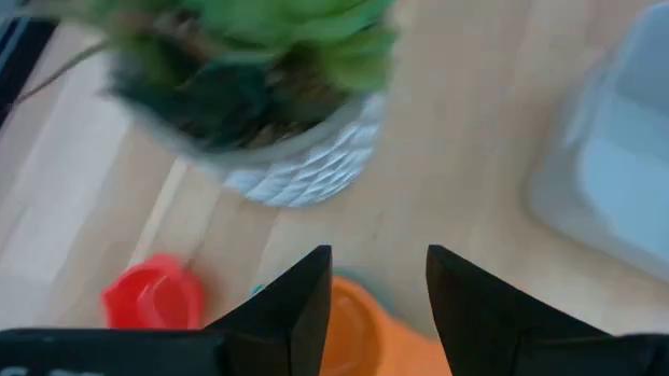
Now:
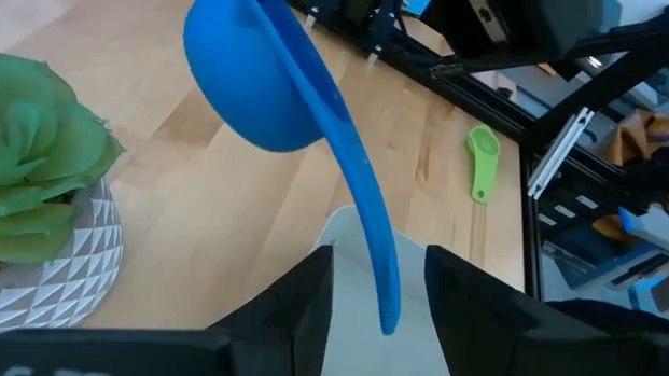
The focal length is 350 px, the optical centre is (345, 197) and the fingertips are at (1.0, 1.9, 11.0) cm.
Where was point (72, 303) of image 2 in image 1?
[321, 186]
